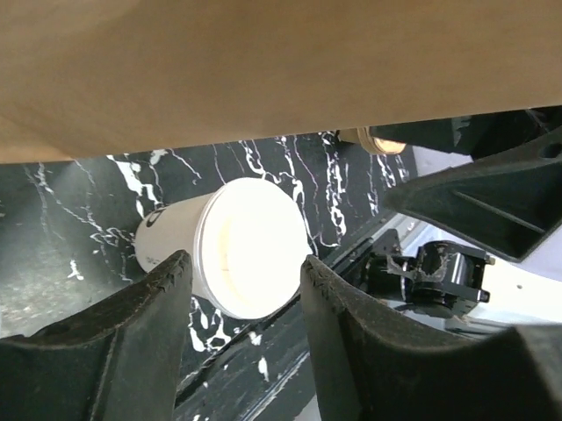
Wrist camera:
how far is the spot at [193, 304] from the spot at [544, 302] in real life
I need it in centimeters. Number only.

37.3

How far into the scene is the spot at [544, 302], counting from the camera (centimeters)? Number only.

42.6

Of the two, the spot at [7, 278] and the spot at [84, 353], which one is farther back?

spot at [7, 278]

How far is it from the spot at [84, 353] over to the spot at [7, 278] (centimeters)? Number only.

23.0

